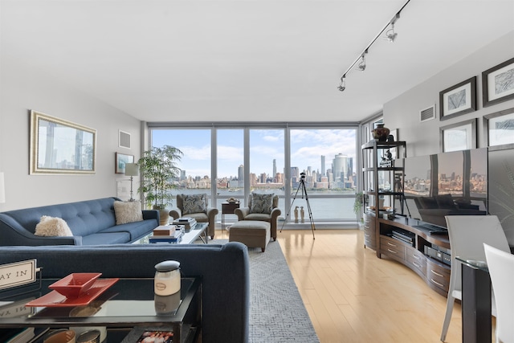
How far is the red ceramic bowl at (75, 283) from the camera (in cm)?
111.8
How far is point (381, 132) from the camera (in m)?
4.008
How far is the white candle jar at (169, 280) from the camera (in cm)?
110.7
